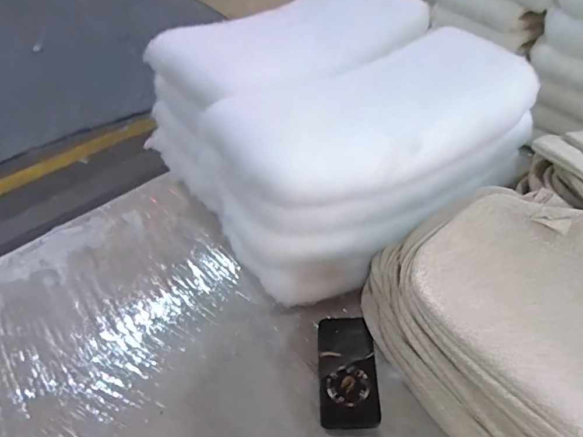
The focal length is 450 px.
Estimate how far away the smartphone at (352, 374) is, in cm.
63.8
